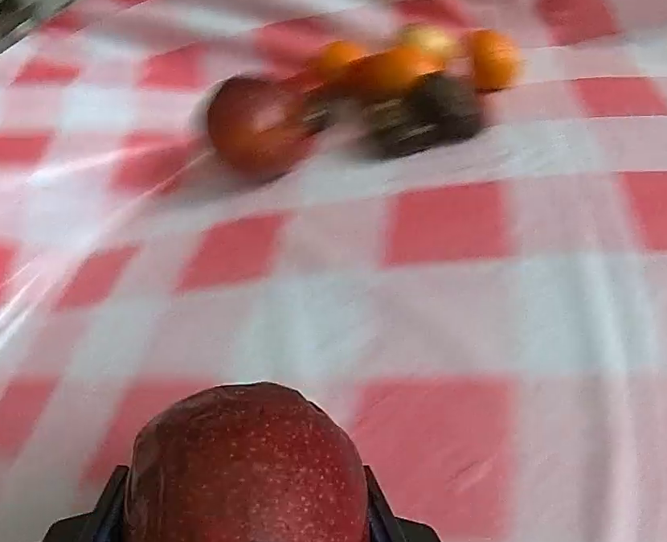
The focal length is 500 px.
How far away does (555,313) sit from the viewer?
16.3 cm

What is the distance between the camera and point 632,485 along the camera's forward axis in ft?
0.366

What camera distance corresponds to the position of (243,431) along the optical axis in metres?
0.084

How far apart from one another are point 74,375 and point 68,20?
359mm

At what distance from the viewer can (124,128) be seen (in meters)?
0.352

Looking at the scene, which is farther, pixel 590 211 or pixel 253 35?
pixel 253 35

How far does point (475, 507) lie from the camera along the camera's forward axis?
0.124m

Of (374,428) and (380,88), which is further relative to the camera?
(380,88)

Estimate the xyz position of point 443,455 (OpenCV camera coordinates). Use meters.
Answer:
(0.035, 0.054, 0.140)

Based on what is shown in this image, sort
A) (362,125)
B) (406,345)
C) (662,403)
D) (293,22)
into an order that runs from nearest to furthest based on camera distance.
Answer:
1. (662,403)
2. (406,345)
3. (362,125)
4. (293,22)

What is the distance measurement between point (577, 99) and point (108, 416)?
1.021 ft

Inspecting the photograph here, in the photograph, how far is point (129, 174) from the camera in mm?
346

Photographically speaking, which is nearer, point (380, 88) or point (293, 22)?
point (380, 88)

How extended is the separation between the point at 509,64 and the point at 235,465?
0.289 meters

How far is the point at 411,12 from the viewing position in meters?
0.343

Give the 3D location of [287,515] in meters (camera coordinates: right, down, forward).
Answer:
(-0.007, 0.040, 0.075)

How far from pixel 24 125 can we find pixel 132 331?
22.2 centimetres

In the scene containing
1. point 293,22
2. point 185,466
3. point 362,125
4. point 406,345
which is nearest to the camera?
point 185,466

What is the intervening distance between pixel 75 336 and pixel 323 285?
15.7 centimetres

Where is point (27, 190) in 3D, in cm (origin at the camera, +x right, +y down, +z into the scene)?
(-21.0, -6.5, 29.8)

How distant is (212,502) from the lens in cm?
7.4

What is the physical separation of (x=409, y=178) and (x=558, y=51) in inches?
7.33

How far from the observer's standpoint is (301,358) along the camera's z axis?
188 millimetres
